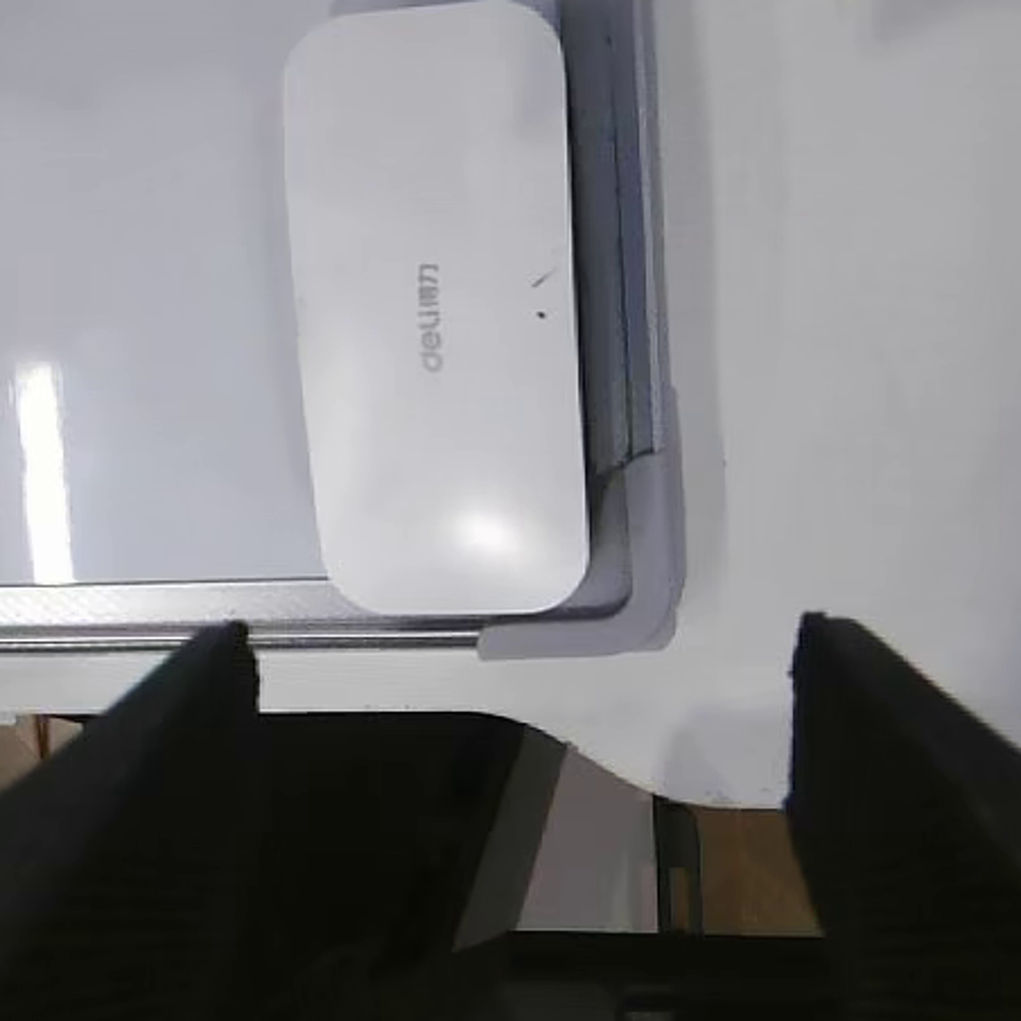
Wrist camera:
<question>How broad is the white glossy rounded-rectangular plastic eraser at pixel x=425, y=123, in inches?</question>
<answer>about 2.3 in</answer>
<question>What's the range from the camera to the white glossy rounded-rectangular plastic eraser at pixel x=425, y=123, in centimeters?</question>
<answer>about 23.2 cm</answer>
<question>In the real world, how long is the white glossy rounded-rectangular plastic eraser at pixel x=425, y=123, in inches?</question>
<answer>about 5.1 in</answer>
